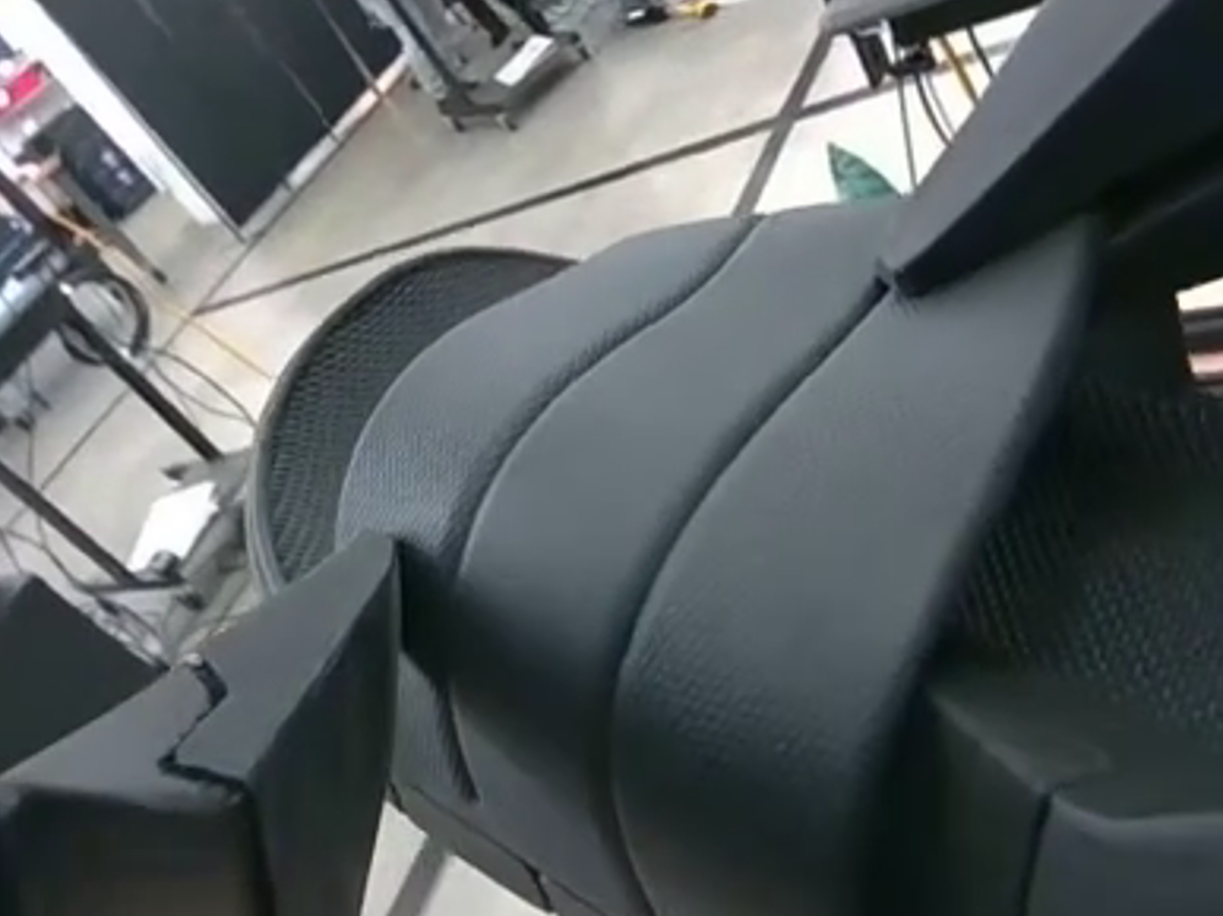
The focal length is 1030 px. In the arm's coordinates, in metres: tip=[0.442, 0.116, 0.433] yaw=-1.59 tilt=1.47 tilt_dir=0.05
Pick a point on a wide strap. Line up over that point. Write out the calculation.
Wide strap: pixel (731, 516)
Where the gripper would land: (578, 575)
Gap right in the image ≈ 0.019 m
Gap up in the image ≈ -0.017 m (measured in the arm's xy plane; from this camera angle, the point appears above the landing spot)
Image right, in the arm's axes = (cos(yaw), sin(yaw)) = (cos(-1.59), sin(-1.59)) = (-0.019, -1.000)
Image up, in the arm's axes = (-sin(yaw), cos(yaw)) = (1.000, -0.019)
Move = gap right · image right + gap up · image up = 0.019 · (-0.019, -1.000) + (-0.017) · (1.000, -0.019) = (-0.017, -0.019) m
Goal = tip + move = (0.442, 0.116) + (-0.017, -0.019) = (0.425, 0.097) m
Length of the move = √((-0.017)² + (-0.019)²) = 0.025 m
Lined up already (within 0.02 m)? 0.025 ≥ 0.02, so no
